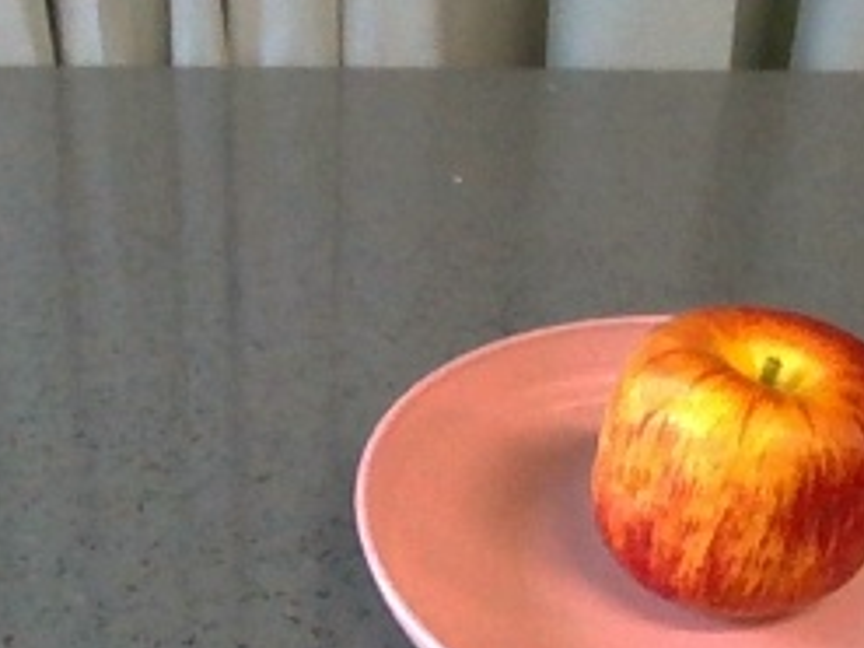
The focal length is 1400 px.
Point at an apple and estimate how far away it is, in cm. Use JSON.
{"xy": [753, 425], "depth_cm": 30.0}
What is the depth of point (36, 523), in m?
0.375
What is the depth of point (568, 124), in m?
0.654
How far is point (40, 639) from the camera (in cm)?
33.5
